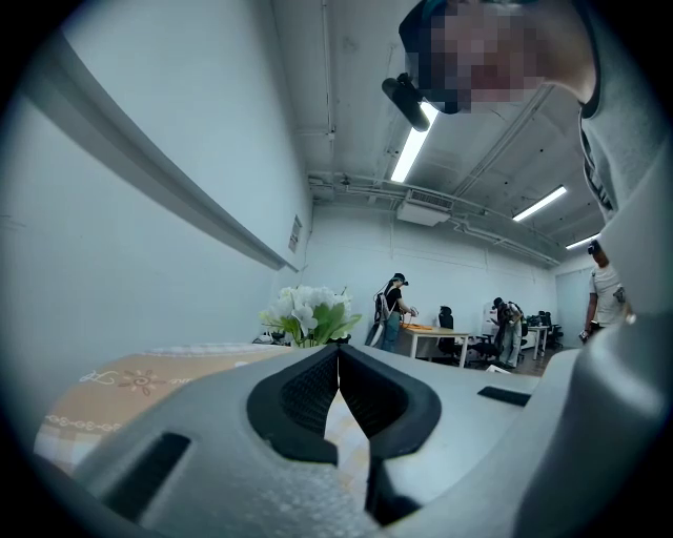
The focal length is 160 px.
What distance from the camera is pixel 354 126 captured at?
1762 mm

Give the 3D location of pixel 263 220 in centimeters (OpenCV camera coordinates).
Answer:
(-71.2, -45.3, 143.9)

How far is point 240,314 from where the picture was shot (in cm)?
145.6

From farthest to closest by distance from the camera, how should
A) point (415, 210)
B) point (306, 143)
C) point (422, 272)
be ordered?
point (422, 272) > point (415, 210) > point (306, 143)

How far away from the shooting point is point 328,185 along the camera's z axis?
2705 millimetres

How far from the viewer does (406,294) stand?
2977 millimetres

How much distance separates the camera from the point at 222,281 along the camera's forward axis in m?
1.165

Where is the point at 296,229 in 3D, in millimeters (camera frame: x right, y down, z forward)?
(-644, -590, 2464)

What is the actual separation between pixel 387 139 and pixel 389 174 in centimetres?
76.8

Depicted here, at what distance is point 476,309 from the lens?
2.877 metres

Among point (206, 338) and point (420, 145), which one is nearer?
point (206, 338)

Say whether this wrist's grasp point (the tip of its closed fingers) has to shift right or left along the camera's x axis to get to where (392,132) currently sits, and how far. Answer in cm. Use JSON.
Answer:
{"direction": "right", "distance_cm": 72.9}

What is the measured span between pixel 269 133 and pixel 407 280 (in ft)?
10.450

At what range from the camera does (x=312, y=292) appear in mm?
232

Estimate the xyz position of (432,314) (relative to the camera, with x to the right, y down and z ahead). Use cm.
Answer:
(199.8, 100.8, 289.1)

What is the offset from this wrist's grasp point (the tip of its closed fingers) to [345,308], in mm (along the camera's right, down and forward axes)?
(6, 11, 126)

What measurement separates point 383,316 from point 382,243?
152.8 cm

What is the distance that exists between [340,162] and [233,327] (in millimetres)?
2849

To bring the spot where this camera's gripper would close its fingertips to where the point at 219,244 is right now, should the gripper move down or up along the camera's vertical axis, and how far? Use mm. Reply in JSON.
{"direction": "up", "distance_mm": 226}

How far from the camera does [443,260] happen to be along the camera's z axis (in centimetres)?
311.2

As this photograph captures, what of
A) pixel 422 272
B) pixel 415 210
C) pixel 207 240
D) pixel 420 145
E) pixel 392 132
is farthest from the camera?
pixel 422 272

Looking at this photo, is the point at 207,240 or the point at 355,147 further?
the point at 355,147

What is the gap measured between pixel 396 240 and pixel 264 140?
288.9 cm

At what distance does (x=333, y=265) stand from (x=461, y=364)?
276.1cm

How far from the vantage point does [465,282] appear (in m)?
3.009

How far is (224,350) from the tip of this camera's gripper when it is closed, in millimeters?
672

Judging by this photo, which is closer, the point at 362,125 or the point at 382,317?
the point at 362,125
